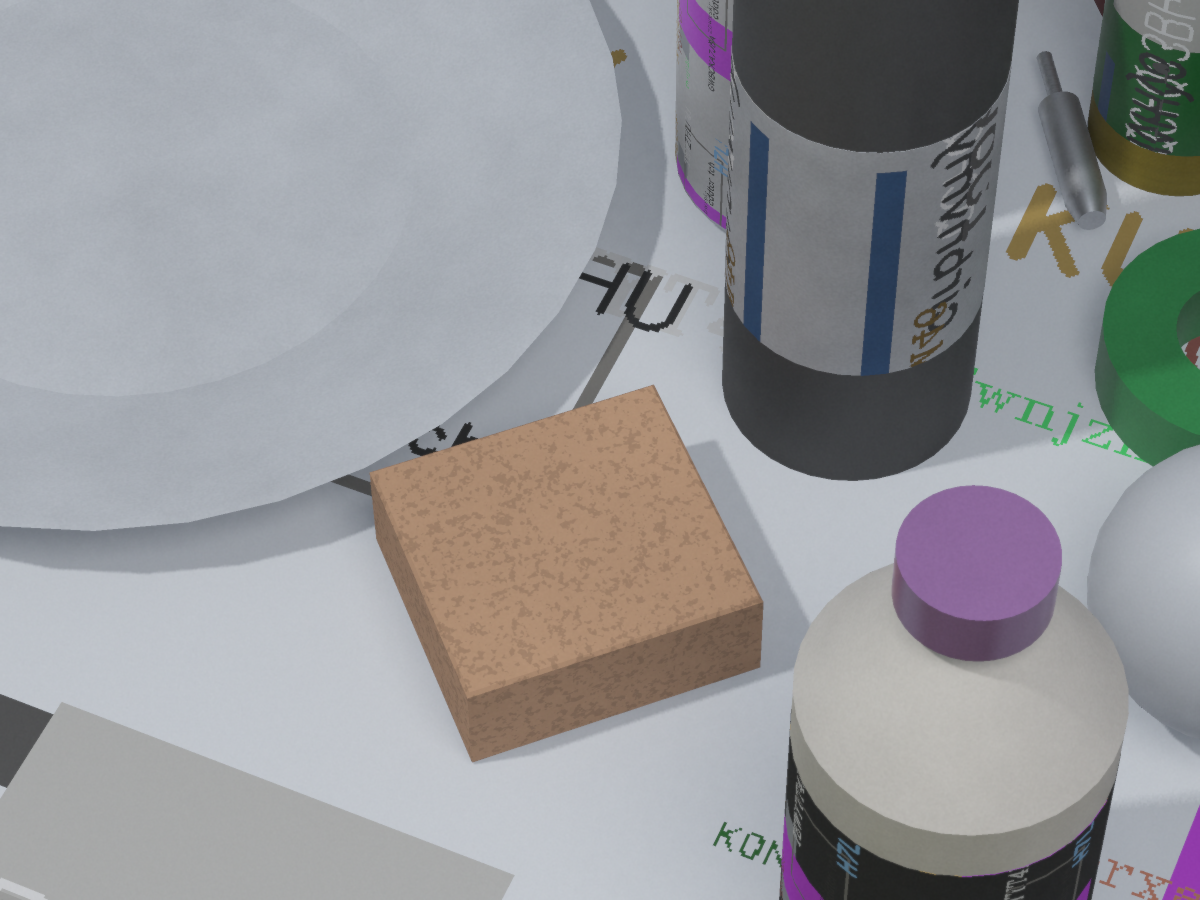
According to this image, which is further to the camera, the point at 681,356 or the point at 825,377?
the point at 681,356

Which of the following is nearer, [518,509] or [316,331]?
[518,509]

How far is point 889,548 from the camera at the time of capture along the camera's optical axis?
0.819m

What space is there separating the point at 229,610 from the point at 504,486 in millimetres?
71

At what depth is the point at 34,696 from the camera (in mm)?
796

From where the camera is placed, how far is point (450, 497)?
79.5 centimetres

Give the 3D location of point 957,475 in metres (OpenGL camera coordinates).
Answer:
(0.084, -0.006, -0.831)

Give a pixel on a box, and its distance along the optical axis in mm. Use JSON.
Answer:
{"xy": [566, 572], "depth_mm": 782}

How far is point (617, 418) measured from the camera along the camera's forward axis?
80.8cm

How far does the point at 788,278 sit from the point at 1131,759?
13.1 cm

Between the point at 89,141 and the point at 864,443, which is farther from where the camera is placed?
the point at 89,141

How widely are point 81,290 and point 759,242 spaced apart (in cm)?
18.2

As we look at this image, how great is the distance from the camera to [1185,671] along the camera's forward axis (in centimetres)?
74.6

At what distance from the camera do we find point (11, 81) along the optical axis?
905mm

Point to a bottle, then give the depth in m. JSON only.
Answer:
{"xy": [954, 719], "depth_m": 0.644}

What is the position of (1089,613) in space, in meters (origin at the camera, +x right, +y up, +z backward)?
(0.094, -0.031, -0.678)

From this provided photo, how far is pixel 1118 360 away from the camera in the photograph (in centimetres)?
82.8

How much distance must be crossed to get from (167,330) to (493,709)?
14.6cm

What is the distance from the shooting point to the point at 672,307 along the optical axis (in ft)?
2.832
